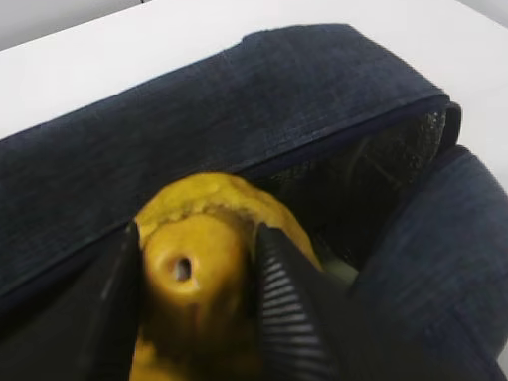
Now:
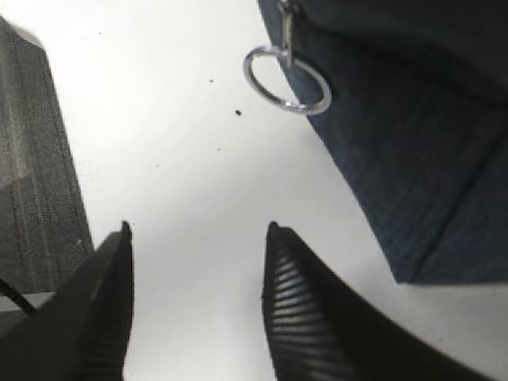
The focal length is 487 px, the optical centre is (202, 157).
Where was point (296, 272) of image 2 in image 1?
on the gripper
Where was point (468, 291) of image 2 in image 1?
out of view
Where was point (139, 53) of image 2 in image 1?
out of view
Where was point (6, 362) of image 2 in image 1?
on the gripper
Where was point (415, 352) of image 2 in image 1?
on the gripper
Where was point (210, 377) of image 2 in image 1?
out of view
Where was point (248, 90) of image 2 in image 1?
out of view
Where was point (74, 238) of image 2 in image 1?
out of view
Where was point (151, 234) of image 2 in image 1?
out of view
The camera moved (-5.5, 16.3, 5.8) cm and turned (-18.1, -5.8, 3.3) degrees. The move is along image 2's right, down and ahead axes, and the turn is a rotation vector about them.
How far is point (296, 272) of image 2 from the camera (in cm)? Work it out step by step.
In image 1: it moves with the camera, so can't triangulate
Depth by eye: about 9.4 cm
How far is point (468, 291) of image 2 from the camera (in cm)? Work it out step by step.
In image 1: out of view, so can't triangulate
Depth by eye: about 16.8 cm
